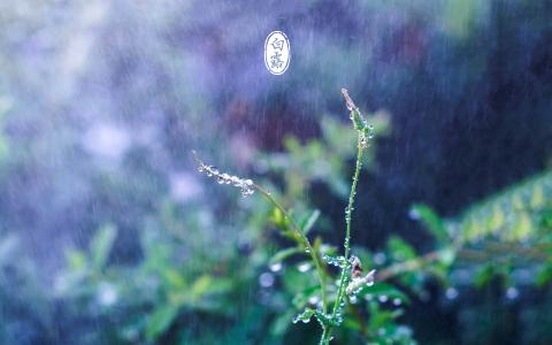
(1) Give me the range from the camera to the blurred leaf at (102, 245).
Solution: Roughly 19.3 inches.
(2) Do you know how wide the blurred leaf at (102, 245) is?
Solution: Roughly 0.4 inches.
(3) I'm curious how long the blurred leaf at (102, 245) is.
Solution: Probably 0.9 inches.
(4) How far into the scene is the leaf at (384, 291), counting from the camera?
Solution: The camera is 13.2 inches from the leaf at (384, 291).
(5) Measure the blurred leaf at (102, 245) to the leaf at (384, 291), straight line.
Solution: Around 7.7 inches, point to point.
